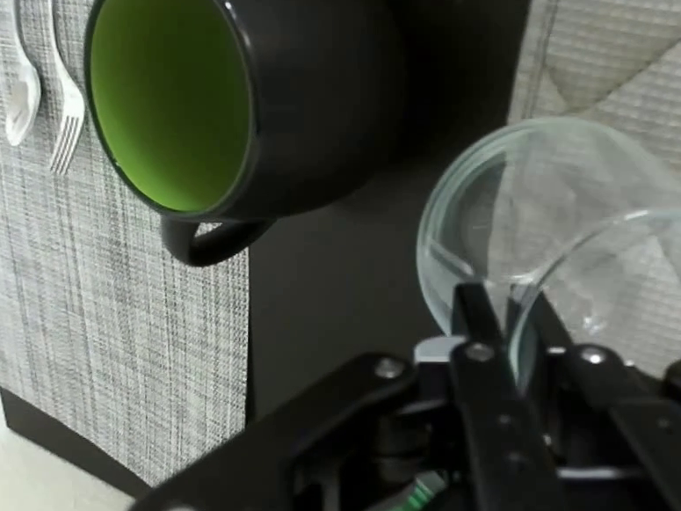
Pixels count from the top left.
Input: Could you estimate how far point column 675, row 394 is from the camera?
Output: 11.9 centimetres
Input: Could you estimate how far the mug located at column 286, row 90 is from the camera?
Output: 20.7 centimetres
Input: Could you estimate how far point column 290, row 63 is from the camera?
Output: 20.9 centimetres
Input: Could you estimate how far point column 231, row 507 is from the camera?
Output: 8.9 centimetres
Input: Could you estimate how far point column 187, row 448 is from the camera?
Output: 46.3 centimetres
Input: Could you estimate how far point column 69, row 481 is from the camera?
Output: 57.9 centimetres
